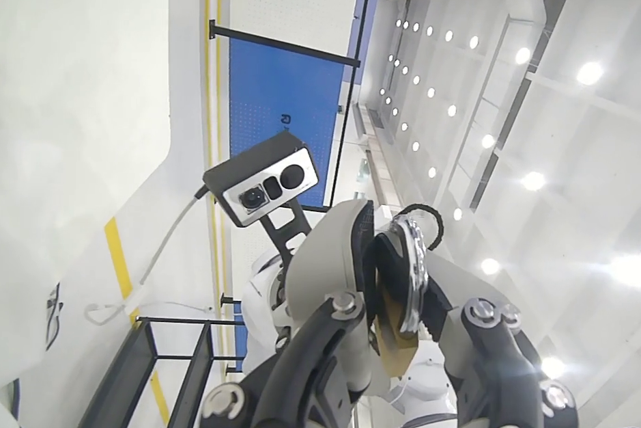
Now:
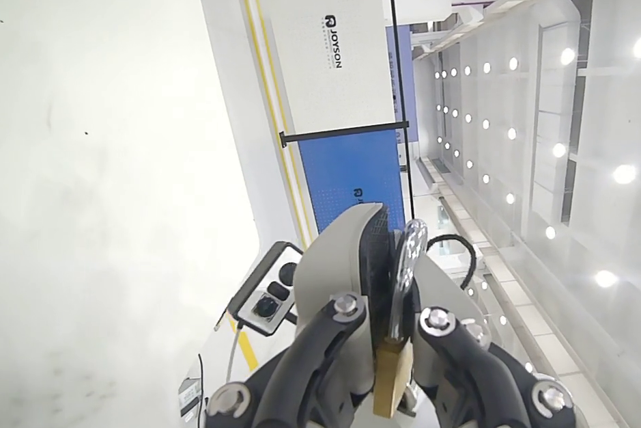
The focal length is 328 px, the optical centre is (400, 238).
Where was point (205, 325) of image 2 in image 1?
[91, 231]
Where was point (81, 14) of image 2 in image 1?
out of view
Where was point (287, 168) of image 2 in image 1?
[209, 64]
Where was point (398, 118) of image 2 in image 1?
[350, 54]
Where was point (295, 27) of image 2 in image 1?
out of view
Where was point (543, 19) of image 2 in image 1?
[514, 10]
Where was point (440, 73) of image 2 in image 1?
[402, 22]
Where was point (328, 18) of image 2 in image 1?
out of view
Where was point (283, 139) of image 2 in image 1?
[212, 28]
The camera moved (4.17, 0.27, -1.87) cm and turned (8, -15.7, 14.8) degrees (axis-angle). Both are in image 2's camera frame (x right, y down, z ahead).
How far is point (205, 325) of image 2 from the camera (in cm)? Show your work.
Same point in image 1: (91, 231)
Lens distortion: too large to triangulate
Depth by eye ~ 43.7 cm
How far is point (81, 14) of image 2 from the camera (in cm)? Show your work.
Same point in image 1: out of view, so can't triangulate
Depth by eye ~ 26.0 cm
